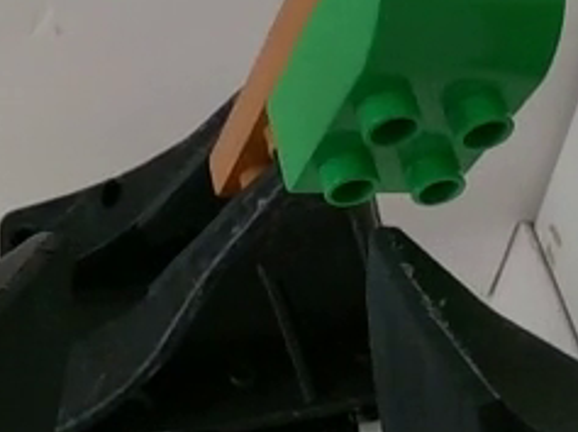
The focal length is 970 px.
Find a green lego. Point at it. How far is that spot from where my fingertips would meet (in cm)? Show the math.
Where the fingertips would meet: at (220, 246), depth ≈ 14.9 cm
Green lego: at (435, 23), depth ≈ 13.4 cm
Forward = object depth - fingertip depth = 13.4 - 14.9 = -1.5 cm
Right of the fingertips ≈ 3.0 cm
Down from the fingertips ≈ -3.3 cm
Straight-line distance = √(forward² + right² + down²) = √((-1.5)² + 3.0² + (-3.3)²) = 4.7 cm
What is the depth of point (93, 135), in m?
0.810
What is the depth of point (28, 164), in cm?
82.6
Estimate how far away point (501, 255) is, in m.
0.886
